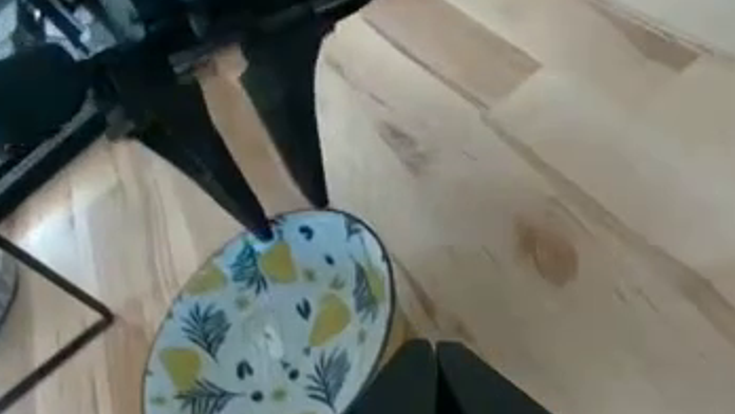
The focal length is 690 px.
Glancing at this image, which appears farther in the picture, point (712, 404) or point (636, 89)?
point (636, 89)

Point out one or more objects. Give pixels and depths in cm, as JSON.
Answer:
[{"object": "table bowl", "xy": [267, 353], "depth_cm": 29.7}]

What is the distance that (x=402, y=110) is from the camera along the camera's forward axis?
40.0 centimetres

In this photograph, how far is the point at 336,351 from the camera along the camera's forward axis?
295mm

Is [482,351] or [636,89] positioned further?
[636,89]

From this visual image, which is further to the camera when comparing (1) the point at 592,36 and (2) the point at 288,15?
(1) the point at 592,36

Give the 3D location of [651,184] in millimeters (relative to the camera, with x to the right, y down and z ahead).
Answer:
(117, -9, 280)

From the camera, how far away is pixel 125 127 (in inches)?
11.72

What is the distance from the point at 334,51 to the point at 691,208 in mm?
284

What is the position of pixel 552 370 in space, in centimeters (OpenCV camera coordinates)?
(7.0, 6.2, 25.2)

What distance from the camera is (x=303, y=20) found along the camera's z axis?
292 millimetres

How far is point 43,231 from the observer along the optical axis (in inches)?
21.88

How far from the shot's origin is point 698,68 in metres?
0.303

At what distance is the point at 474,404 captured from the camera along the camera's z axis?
0.262 feet

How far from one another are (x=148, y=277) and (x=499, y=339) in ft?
0.825

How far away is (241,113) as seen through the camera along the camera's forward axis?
1.639ft

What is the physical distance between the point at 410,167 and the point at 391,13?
0.498 ft

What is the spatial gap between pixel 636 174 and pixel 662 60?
67mm
